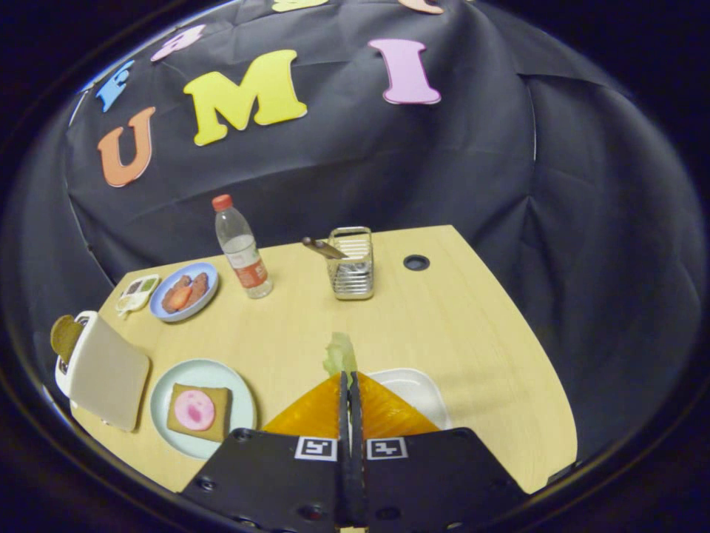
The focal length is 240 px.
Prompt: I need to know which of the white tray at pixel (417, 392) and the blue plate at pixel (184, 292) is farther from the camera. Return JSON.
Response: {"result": "blue plate"}

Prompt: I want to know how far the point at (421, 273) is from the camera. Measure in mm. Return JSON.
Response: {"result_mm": 478}

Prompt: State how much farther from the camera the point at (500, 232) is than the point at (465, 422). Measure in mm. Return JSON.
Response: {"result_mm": 526}

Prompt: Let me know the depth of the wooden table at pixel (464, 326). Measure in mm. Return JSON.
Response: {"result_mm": 350}

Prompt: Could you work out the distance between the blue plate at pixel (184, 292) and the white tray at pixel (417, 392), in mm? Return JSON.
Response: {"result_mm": 527}

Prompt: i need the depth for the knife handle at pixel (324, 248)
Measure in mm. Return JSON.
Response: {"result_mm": 317}

